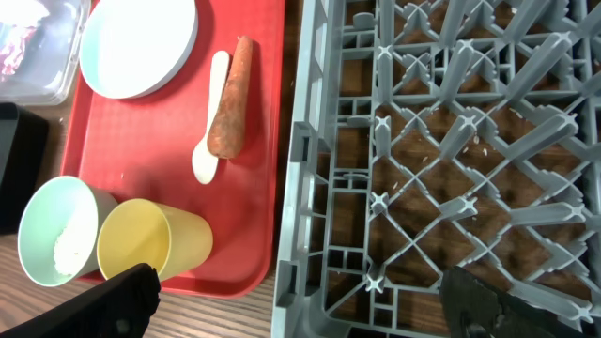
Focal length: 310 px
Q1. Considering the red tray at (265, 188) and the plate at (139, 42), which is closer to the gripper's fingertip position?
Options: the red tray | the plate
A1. the red tray

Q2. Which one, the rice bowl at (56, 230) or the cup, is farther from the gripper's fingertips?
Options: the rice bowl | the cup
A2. the rice bowl

